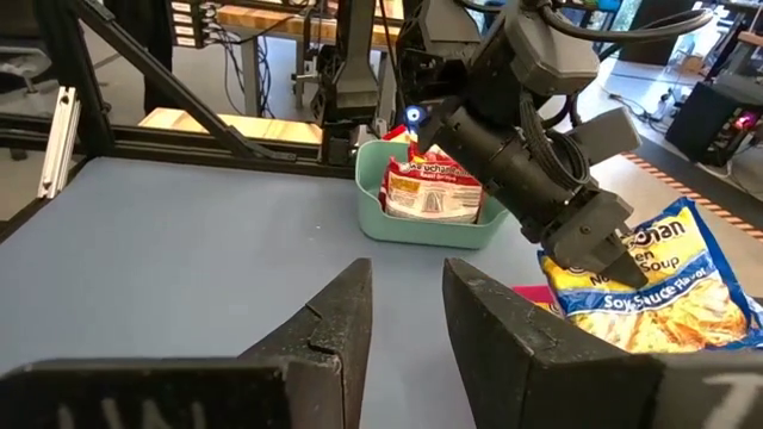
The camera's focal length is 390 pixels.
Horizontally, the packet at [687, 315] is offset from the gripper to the right.
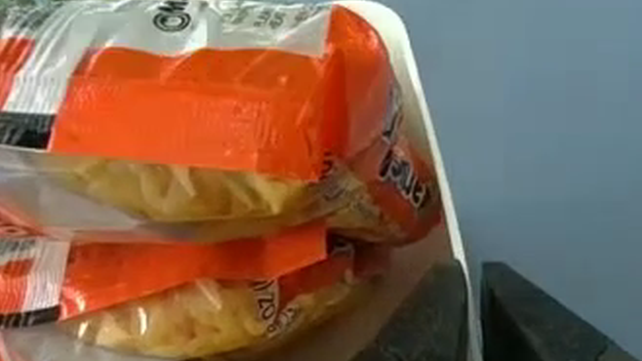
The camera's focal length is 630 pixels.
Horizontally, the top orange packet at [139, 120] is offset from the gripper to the left.
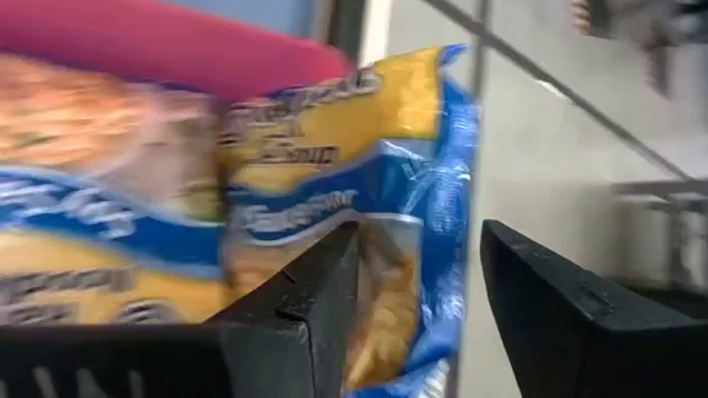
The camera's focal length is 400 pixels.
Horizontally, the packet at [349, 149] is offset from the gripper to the left.
